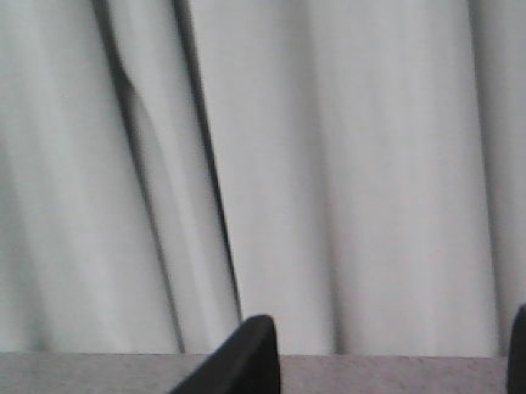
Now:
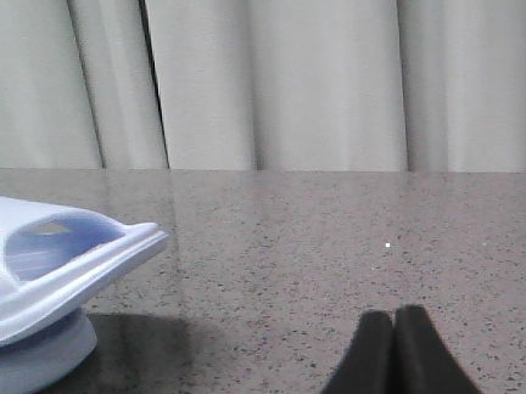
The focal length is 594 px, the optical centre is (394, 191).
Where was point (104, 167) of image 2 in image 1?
[182, 352]
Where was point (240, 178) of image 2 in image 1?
[321, 371]
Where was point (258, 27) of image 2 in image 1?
[334, 206]
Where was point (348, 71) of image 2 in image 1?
[432, 257]
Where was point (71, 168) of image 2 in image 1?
[149, 352]
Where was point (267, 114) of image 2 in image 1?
[345, 291]
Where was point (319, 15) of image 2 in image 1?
[398, 196]
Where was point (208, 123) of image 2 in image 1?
[286, 308]
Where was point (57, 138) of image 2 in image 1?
[135, 323]
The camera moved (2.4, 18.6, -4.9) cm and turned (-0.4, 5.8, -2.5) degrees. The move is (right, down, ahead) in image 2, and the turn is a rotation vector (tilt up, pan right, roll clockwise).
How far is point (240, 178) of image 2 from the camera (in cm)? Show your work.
Same point in image 1: (321, 371)
Lens distortion: small
Corrected for the turn = (321, 371) rotated by (0.4, -5.8, 2.5) degrees = (251, 365)
Parallax in y = 365 - 178 = 187 px
Pixels from centre = 365 - 191 = 174 px
Depth = (focal length * move down - pixels from centre * move ahead) / parallax = (594 * 18.6 - 174 * (-4.9)) / 187 = (11048.4 - (-852.6)) / 187 = 11901 / 187 = 63.6 cm
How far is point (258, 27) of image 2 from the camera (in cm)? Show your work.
Same point in image 1: (334, 206)
Lens distortion: small
Corrected for the turn = (334, 206) rotated by (0.4, -5.8, 2.5) degrees = (272, 198)
Parallax in y = 198 - 27 = 171 px
Pixels from centre = 198 - 191 = 7 px
Depth = (focal length * move down - pixels from centre * move ahead) / parallax = (594 * 18.6 - 7 * (-4.9)) / 171 = (11048.4 - (-34.3)) / 171 = 11082.7 / 171 = 64.8 cm
